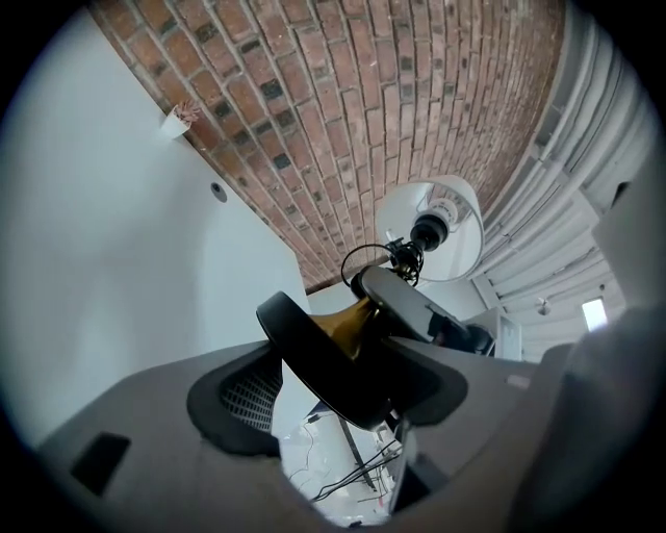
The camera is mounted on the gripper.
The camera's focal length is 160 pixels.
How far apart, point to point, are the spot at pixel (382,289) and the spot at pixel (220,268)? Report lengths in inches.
11.9 in
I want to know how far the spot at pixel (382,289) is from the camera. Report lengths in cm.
11.7 cm
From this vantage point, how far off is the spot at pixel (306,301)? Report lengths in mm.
653 mm
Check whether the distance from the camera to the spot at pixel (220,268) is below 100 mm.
No
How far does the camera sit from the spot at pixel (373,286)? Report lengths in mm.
119 mm
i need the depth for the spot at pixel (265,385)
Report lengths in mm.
66 mm
